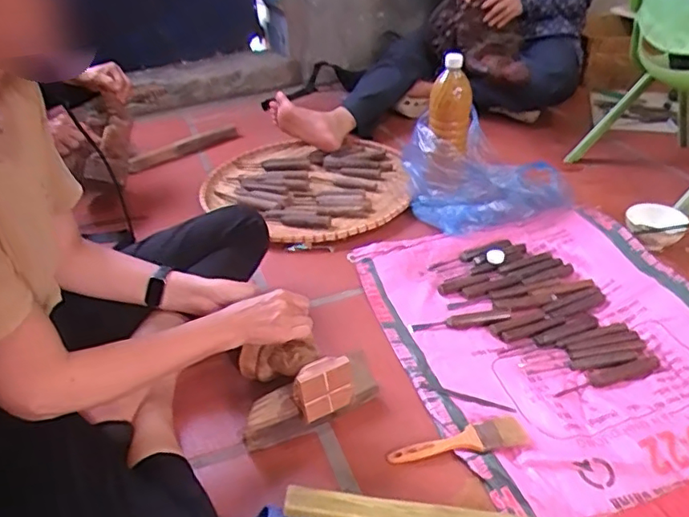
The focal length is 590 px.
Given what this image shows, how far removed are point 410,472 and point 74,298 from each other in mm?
510

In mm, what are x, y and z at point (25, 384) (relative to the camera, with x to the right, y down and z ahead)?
(-318, 125, 583)

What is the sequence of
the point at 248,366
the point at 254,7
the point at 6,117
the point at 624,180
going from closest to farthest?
the point at 6,117 < the point at 248,366 < the point at 624,180 < the point at 254,7

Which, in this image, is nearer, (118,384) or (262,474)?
(118,384)

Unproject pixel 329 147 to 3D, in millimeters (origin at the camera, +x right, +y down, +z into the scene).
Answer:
(-39, -282, 1487)

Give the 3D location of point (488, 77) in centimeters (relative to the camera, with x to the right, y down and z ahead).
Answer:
(35.3, -44.2, 143.0)

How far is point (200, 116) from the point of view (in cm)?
160.3

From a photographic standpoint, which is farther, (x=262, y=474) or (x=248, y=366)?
(x=248, y=366)

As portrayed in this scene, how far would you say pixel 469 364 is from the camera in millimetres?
889

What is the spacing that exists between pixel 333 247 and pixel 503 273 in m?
0.322

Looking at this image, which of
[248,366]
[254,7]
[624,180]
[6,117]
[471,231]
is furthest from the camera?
[254,7]

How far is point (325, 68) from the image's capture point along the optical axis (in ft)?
5.715

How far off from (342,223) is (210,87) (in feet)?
2.387

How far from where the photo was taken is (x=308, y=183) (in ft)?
4.369

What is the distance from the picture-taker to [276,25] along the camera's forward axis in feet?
5.628

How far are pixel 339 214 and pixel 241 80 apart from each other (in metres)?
0.732

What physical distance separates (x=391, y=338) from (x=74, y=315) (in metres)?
0.468

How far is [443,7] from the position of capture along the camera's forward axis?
1498mm

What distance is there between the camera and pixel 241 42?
1843mm

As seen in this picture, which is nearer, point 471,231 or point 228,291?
point 228,291

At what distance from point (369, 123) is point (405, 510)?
3.762 feet

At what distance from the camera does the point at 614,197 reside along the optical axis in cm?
138.1

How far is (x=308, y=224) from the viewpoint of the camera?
119.6 centimetres
